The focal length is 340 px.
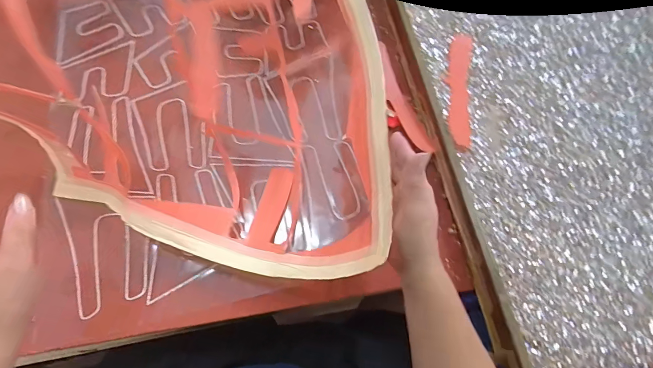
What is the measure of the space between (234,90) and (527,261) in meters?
0.471

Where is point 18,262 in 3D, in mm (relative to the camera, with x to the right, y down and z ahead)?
(-251, 63, 275)

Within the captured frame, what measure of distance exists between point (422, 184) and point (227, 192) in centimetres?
26.0

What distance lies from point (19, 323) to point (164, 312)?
5.91 inches

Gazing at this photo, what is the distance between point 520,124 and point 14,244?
61.9cm

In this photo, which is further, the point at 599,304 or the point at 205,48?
the point at 205,48

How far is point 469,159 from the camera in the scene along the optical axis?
483 millimetres

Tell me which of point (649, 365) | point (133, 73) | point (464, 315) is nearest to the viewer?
point (464, 315)

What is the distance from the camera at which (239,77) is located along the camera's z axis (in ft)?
1.735

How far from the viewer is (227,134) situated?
48.7cm

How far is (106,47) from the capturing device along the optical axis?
537 millimetres

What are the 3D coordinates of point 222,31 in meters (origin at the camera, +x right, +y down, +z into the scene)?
(-0.170, -0.249, 0.553)

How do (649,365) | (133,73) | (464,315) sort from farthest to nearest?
(133,73), (649,365), (464,315)

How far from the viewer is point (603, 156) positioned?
1.628ft

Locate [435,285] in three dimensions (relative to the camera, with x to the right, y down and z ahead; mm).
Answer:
(102, 95, 318)

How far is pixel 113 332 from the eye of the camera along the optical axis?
38.2 cm

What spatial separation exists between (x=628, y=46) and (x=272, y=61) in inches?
24.98

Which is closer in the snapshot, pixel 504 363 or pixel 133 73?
pixel 504 363

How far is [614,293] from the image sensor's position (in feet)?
1.336

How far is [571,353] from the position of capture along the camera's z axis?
37.4cm

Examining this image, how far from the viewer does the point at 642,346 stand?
14.86 inches

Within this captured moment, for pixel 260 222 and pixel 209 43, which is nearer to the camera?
pixel 260 222

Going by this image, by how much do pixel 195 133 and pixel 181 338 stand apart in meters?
0.281
